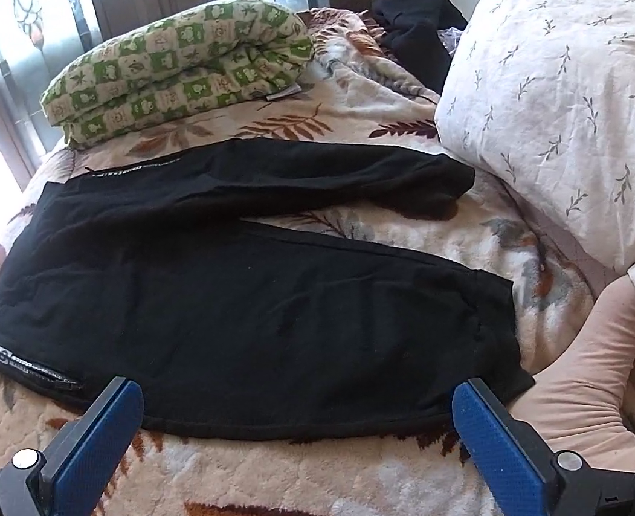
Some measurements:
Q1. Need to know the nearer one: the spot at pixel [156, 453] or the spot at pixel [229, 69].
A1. spot at pixel [156, 453]

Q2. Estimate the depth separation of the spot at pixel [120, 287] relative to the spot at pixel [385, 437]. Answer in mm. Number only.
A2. 83

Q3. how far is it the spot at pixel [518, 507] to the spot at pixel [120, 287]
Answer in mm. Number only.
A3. 323

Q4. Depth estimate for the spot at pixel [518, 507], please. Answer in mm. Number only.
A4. 63

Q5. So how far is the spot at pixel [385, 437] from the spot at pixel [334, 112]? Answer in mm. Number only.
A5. 436

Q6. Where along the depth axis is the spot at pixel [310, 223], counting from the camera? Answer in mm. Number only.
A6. 346

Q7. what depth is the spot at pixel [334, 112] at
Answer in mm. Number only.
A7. 507

